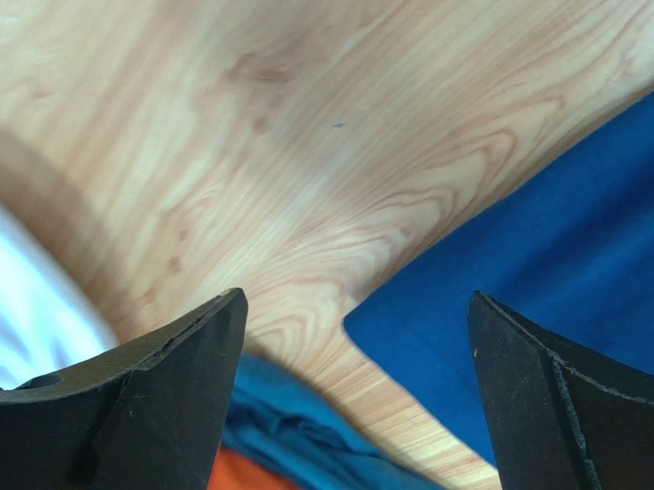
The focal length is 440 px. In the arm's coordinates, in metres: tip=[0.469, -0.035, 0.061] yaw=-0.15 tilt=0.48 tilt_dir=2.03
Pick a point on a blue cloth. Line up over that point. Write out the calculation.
Blue cloth: pixel (629, 250)
Going straight down, the gripper lands at: (390, 243)
Gap right in the picture ≈ 0.089 m
Gap up in the picture ≈ 0.010 m
Picture right, in the arm's axes = (cos(yaw), sin(yaw)) = (cos(-0.15), sin(-0.15)) = (0.989, -0.149)
Picture up, in the arm's axes = (-sin(yaw), cos(yaw)) = (0.149, 0.989)
Move = gap right × picture right + gap up × picture up = 0.089 × (0.989, -0.149) + 0.010 × (0.149, 0.989) = (0.090, -0.003) m
New position = tip + move = (0.469, -0.035) + (0.090, -0.003) = (0.559, -0.038) m
Length of the move = √(0.090² + (-0.003)²) = 0.090 m
Lined up to begin with (within 0.02 m)? 0.090 ≥ 0.02, so no
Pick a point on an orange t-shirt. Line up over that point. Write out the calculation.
Orange t-shirt: pixel (230, 471)
Going straight down, the gripper lands at: (390, 243)
Gap right in the picture ≈ -0.065 m
Gap up in the picture ≈ -0.113 m
Picture right, in the arm's axes = (cos(yaw), sin(yaw)) = (cos(-0.15), sin(-0.15)) = (0.989, -0.149)
Picture up, in the arm's axes = (-sin(yaw), cos(yaw)) = (0.149, 0.989)
Move = gap right × picture right + gap up × picture up = -0.065 × (0.989, -0.149) + (-0.113) × (0.149, 0.989) = (-0.081, -0.102) m
New position = tip + move = (0.469, -0.035) + (-0.081, -0.102) = (0.388, -0.137) m
Length of the move = √((-0.081)² + (-0.102)²) = 0.130 m
Lined up to begin with (within 0.02 m)? 0.130 ≥ 0.02, so no
